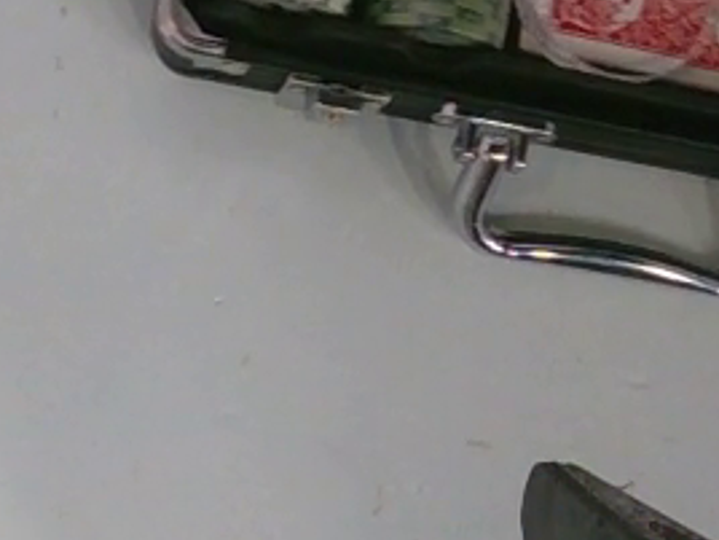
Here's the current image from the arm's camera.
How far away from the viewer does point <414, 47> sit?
Looking through the camera, point <414, 47> is about 31.7 centimetres away.

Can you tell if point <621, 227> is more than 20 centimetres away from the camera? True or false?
True

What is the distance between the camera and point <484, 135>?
From where the picture was taken, point <484, 135> is about 33.0 centimetres away.

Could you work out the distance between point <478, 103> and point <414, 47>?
The segment joining point <478, 103> and point <414, 47> has a length of 2.4 centimetres.

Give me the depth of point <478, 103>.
Looking through the camera, point <478, 103> is about 32.5 centimetres away.

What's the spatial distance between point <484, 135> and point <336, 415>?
A straight line from point <484, 135> to point <336, 415> would be 9.0 centimetres long.

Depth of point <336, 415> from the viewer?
In this image, the depth of point <336, 415> is roughly 34.3 centimetres.

